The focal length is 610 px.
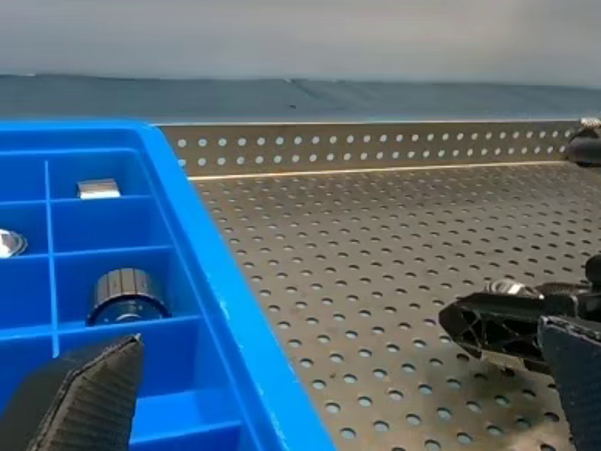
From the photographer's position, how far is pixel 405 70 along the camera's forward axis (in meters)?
0.717

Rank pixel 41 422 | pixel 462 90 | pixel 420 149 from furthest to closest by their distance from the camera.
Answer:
1. pixel 462 90
2. pixel 420 149
3. pixel 41 422

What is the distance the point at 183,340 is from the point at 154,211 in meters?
0.096

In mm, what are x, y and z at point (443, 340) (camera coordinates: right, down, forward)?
(72, 58, 305)

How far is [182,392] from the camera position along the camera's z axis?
0.234 m

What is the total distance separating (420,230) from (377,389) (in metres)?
0.171

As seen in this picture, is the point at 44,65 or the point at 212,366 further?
the point at 44,65

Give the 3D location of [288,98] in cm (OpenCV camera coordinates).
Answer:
(-1.2, -12.8, 62.5)

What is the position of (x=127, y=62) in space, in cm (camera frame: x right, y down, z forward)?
(-17.2, -16.3, 61.3)

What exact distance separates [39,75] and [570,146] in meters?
0.536

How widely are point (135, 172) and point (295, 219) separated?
113 millimetres

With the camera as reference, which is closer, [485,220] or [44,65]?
[485,220]

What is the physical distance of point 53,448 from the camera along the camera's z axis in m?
0.067

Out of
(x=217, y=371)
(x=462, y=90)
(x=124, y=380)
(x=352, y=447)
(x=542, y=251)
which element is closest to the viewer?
(x=124, y=380)

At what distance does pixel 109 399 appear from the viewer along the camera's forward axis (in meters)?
0.087

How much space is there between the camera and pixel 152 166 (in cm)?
30.9

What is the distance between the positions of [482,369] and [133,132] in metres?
0.225

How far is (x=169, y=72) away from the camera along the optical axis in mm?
631

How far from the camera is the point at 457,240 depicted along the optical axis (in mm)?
406

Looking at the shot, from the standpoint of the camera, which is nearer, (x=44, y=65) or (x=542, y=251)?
(x=542, y=251)

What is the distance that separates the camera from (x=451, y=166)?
1.732ft

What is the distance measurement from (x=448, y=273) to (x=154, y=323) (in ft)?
0.676

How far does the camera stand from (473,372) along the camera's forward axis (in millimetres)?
282
